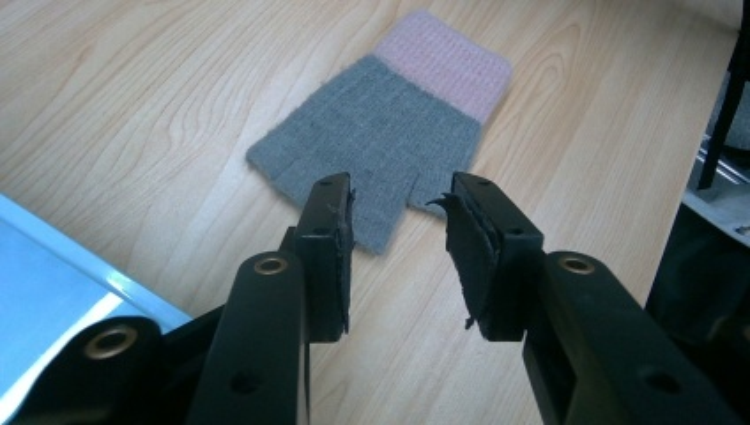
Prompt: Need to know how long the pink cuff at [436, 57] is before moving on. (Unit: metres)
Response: approx. 0.078 metres

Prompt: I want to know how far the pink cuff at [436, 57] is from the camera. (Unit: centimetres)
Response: approx. 23.5 centimetres

